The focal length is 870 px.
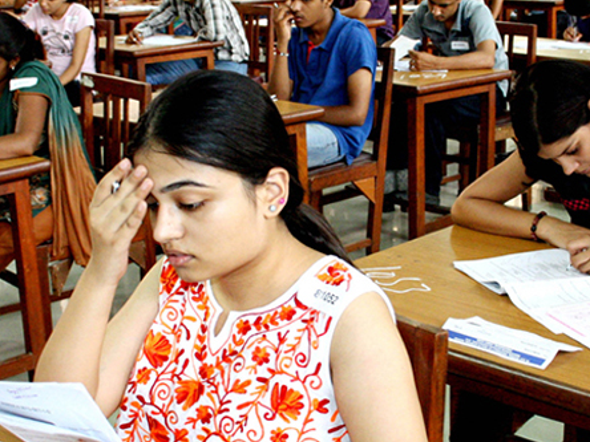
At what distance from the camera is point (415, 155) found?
10.3ft

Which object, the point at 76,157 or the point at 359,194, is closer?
the point at 76,157

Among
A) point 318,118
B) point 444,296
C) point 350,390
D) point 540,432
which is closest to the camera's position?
point 350,390

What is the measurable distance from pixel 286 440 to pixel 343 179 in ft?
6.73

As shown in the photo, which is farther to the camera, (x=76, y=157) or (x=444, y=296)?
(x=76, y=157)

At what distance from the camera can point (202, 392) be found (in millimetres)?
1025

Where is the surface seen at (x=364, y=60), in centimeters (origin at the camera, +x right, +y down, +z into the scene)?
(24, -54, 294)

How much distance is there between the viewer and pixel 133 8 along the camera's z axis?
21.4 ft

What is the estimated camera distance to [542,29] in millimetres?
7056

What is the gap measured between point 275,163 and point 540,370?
1.40 ft

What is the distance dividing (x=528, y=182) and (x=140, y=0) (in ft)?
22.2

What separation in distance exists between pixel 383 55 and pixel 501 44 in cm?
103

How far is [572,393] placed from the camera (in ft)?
3.41

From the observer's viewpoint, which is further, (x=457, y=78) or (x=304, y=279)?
(x=457, y=78)

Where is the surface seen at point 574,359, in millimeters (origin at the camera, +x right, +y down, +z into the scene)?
(366, 181, 1123)

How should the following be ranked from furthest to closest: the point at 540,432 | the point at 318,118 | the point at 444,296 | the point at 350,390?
1. the point at 318,118
2. the point at 540,432
3. the point at 444,296
4. the point at 350,390

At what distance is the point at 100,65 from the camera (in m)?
4.66

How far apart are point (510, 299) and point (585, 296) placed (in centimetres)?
12

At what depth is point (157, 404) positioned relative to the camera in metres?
1.06

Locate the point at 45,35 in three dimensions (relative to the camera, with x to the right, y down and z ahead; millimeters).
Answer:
(-1253, -939, 4485)

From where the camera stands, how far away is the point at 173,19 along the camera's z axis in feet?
16.6

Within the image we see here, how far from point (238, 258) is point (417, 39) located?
3182 millimetres

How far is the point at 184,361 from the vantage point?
3.48ft
